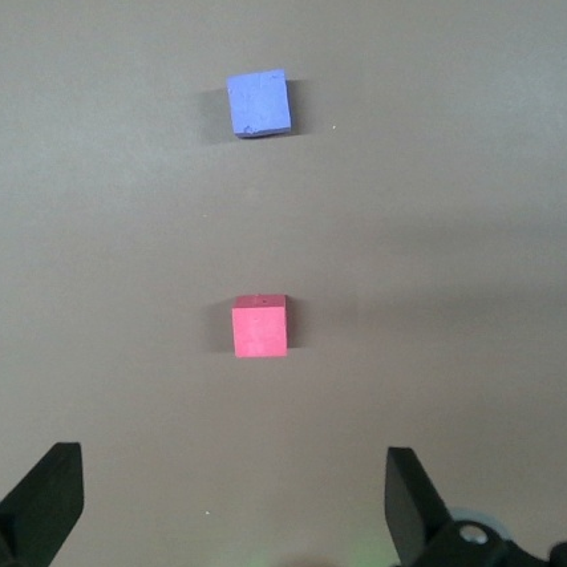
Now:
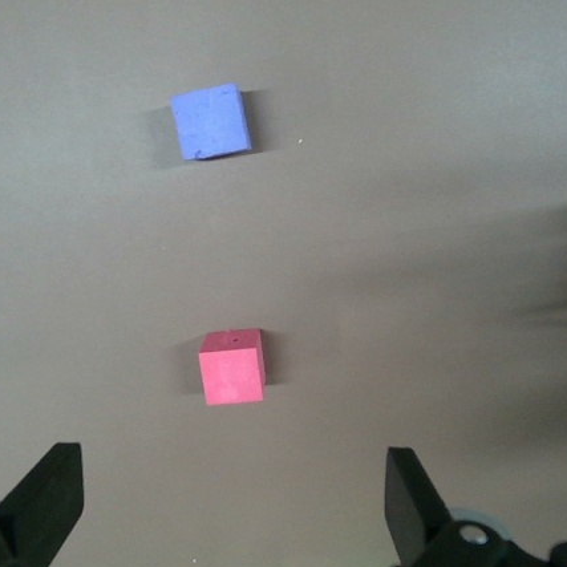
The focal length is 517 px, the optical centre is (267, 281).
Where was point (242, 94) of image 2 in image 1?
[287, 82]
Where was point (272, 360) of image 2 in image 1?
[295, 325]
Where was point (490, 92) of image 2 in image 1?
[504, 94]
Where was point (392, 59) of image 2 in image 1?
[419, 59]
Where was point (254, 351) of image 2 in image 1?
[282, 310]
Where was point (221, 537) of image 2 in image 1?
[235, 490]
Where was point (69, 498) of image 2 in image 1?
on the gripper
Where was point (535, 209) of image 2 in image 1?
[539, 200]
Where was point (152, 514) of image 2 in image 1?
[172, 465]
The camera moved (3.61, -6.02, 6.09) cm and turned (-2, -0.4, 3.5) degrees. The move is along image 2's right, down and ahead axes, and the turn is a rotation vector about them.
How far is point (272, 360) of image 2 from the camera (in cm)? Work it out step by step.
Same point in image 1: (295, 325)
Lens distortion: small
Corrected for the turn = (295, 325) rotated by (2, 0.4, -3.5) degrees = (301, 305)
Disparity in y = 305 - 360 = -55 px
Pixels from centre = 305 - 281 = 24 px
Depth = (focal length × move down - pixels from centre × move ahead) / disparity = (517 × (-6.02) - 24 × 6.09) / (-55) = (-3112.34 - 146.16) / (-55) = -3258.5 / (-55) = 59.2 cm
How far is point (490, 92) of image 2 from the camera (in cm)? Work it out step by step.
Same point in image 1: (504, 94)
Lens distortion: small
Corrected for the turn = (504, 94) rotated by (2, 0.4, -3.5) degrees = (499, 58)
Disparity in y = 58 - 92 = -34 px
Pixels from centre = 58 - 281 = -223 px
Depth = (focal length × move down - pixels from centre × move ahead) / disparity = (517 × (-6.02) - (-223) × 6.09) / (-34) = (-3112.34 - (-1358.07)) / (-34) = -1754.27 / (-34) = 51.6 cm
